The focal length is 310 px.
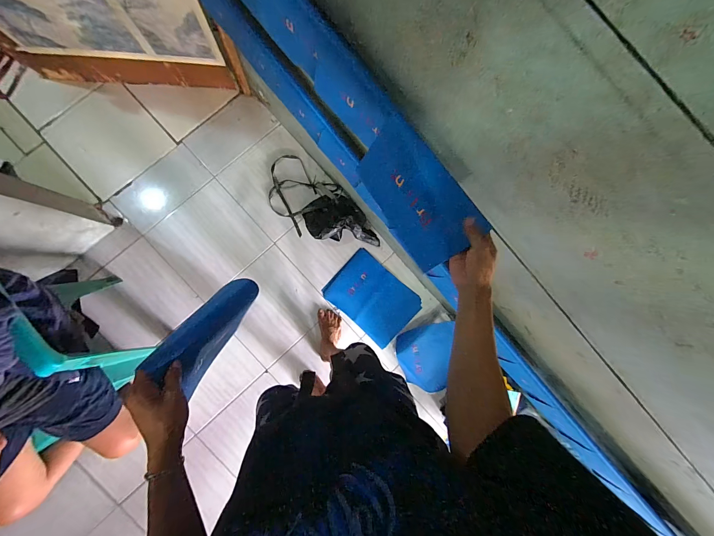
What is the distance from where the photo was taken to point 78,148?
4.450ft

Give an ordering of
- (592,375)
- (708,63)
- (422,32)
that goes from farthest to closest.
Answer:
(592,375), (422,32), (708,63)

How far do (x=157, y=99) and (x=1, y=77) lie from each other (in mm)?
633

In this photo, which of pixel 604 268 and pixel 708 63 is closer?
pixel 708 63

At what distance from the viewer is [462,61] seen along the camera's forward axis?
1.397 feet

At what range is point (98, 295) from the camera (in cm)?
129.6

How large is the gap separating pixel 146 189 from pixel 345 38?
120.5cm

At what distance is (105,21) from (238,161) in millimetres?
586

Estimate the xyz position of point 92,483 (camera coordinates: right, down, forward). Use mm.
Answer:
(-1177, 962, 1382)

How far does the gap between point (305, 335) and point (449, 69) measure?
1.179 meters

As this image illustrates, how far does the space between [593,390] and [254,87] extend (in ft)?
5.399

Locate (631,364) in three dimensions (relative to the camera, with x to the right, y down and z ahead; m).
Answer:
(0.558, 0.196, 0.631)

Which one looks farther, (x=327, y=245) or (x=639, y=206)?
(x=327, y=245)

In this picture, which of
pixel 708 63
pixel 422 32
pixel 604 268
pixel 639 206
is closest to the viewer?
pixel 708 63

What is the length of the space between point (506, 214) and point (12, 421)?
50.30 inches

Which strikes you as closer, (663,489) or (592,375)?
(592,375)

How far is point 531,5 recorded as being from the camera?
0.314 m

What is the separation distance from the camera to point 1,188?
880mm

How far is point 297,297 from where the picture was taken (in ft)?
4.607

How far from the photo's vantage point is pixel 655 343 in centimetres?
53.7

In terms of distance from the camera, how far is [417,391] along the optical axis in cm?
135.9

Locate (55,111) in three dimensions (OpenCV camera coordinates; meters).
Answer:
(-1.297, -0.672, 1.332)

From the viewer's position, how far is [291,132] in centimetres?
143.9
